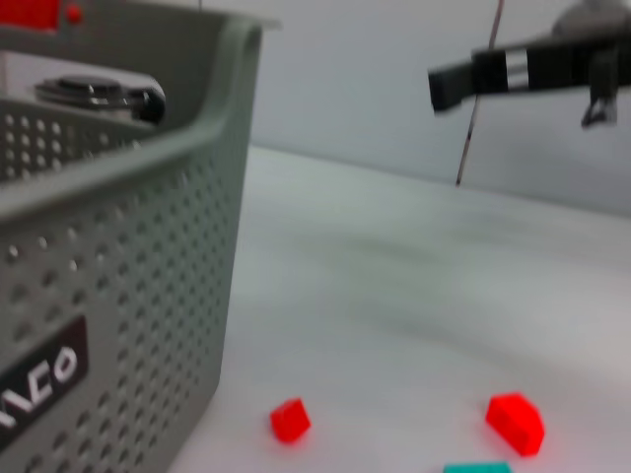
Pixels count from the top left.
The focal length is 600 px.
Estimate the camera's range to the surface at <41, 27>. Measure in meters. around 0.321 m
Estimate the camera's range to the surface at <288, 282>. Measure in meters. around 0.463 m
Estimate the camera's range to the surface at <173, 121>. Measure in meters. around 0.310 m
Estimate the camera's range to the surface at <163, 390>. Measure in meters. around 0.230 m
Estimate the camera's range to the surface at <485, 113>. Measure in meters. around 0.769 m
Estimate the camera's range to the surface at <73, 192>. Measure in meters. around 0.138 m
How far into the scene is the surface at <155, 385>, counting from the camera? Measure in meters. around 0.222 m
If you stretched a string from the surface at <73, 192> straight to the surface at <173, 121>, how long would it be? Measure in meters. around 0.180 m
